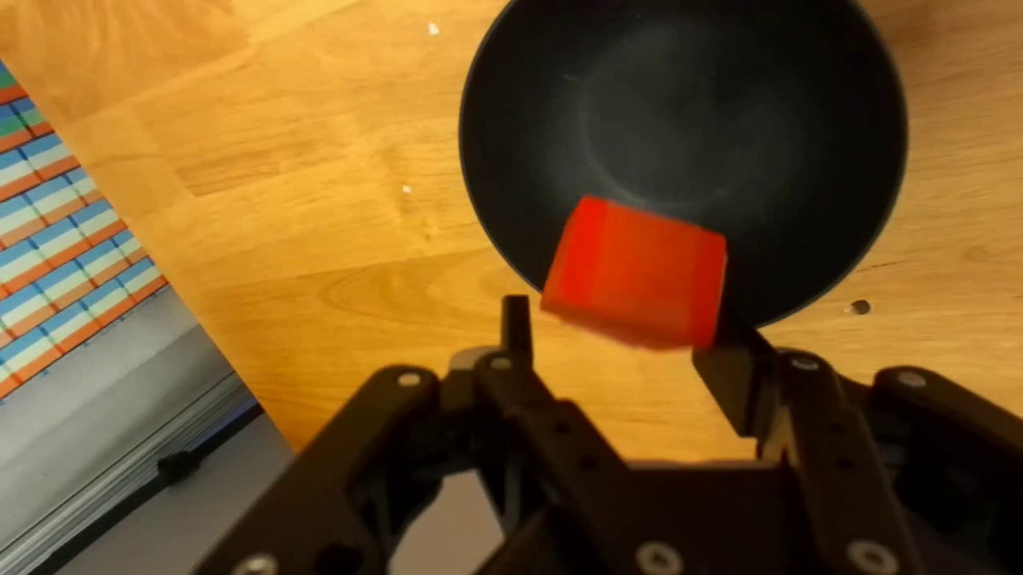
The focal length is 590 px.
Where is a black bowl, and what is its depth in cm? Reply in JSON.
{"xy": [708, 110], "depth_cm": 27.1}
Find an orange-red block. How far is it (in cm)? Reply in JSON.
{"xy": [634, 284], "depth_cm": 14.8}
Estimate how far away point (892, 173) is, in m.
0.20
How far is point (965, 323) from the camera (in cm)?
29.4
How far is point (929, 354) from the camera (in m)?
0.31
